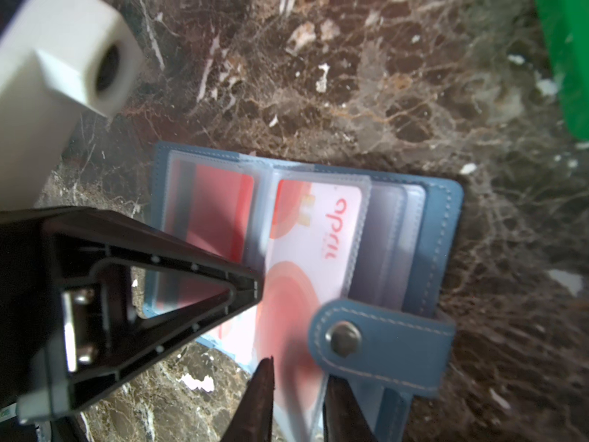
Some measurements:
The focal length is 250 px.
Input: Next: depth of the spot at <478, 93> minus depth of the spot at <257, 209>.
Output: -37 mm
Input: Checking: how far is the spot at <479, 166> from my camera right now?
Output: 86 mm
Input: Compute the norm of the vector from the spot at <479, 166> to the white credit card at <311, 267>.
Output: 69 mm
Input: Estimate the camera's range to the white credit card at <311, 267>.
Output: 103 mm
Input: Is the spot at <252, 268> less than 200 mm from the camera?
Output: Yes
